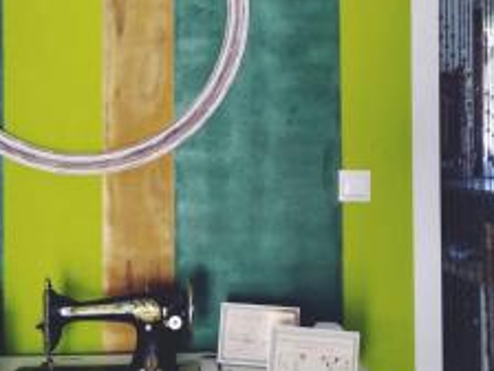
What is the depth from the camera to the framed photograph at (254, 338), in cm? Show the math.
Edge pixels: (218, 324), (299, 324)
True size across the view ≈ 22.7 cm
Apparent size = 299 − 218 = 81 px
Focal length ≈ 670 px
Depth = focal length × true size ÷ apparent size = 670 × 22.7 ÷ 81 = 187.8 cm
